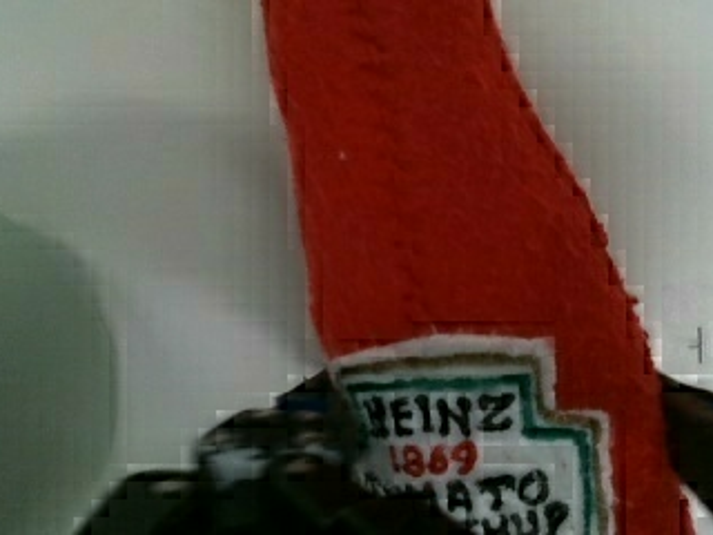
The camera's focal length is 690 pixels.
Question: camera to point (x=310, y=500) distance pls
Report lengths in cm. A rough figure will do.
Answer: 10 cm

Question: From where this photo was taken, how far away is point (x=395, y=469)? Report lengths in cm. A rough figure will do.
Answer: 14 cm

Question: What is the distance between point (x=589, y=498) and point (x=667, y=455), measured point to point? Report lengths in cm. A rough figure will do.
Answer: 2 cm

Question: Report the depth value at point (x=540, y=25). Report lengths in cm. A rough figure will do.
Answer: 16 cm

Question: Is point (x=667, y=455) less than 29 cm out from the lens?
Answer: yes

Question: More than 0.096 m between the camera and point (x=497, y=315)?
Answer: yes

